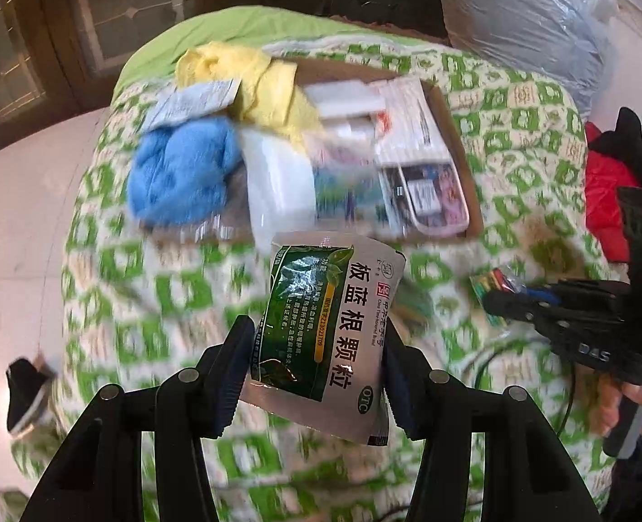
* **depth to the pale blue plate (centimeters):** Not in frame
* **blue towel in view:** Y
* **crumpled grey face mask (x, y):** Not in frame
* **green patterned quilt (x, y):** (x=134, y=305)
